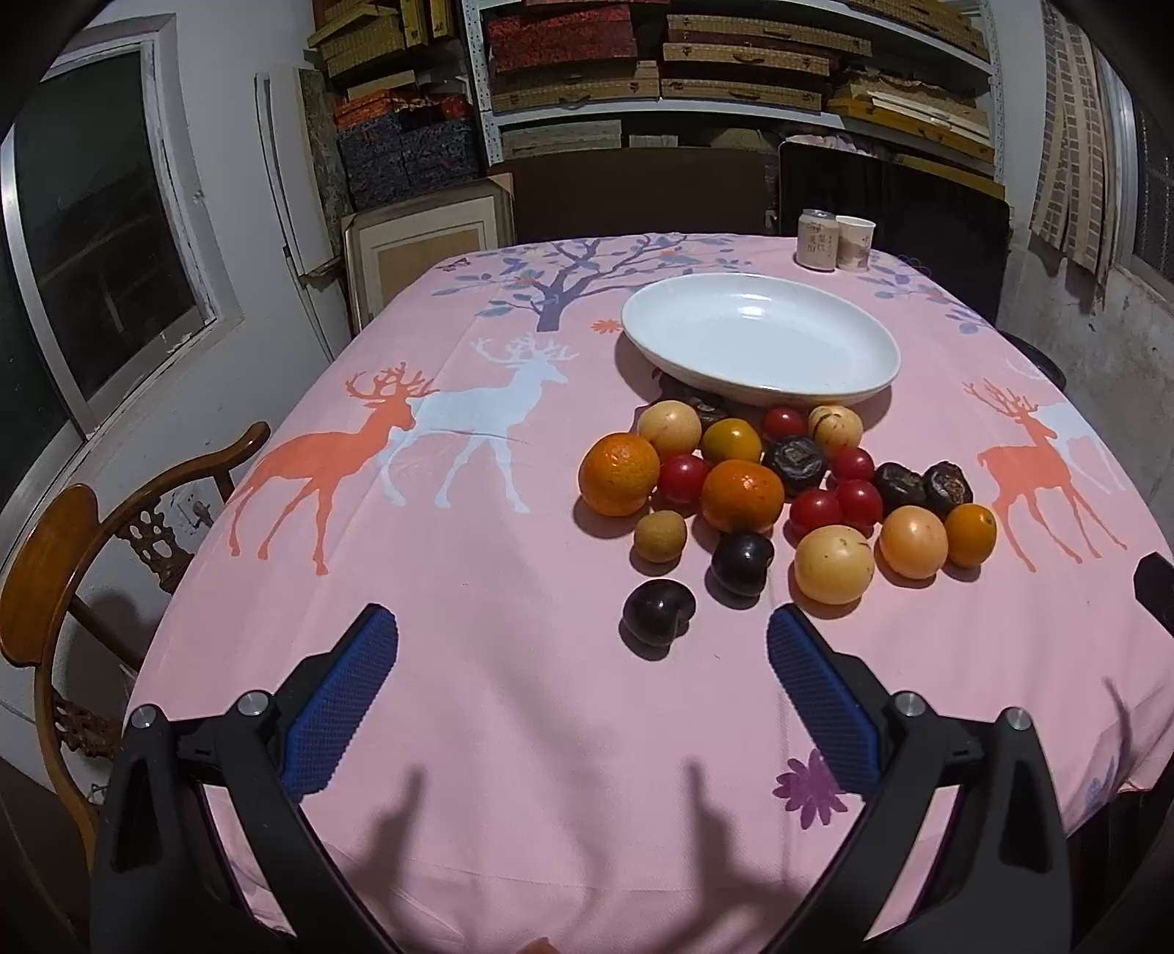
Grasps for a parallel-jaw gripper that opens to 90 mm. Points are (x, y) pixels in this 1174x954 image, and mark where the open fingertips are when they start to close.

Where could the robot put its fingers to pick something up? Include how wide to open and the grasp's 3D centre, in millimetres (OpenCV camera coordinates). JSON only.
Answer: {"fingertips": [[610, 620], [706, 616]], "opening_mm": 45, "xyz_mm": [36, 63, 201]}

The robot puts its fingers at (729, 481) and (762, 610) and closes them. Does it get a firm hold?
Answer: Yes

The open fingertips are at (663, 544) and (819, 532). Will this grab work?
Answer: No

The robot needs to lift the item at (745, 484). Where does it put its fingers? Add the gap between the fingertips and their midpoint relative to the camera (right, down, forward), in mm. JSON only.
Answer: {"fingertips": [[689, 488], [793, 542]], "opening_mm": 68, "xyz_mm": [88, 17, 238]}

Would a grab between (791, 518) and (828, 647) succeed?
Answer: No

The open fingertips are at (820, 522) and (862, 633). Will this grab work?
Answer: No

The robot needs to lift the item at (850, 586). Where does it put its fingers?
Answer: [[784, 594], [878, 580]]

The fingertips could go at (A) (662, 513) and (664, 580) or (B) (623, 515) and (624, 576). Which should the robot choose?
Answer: A

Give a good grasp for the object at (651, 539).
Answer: [[650, 510], [662, 584]]

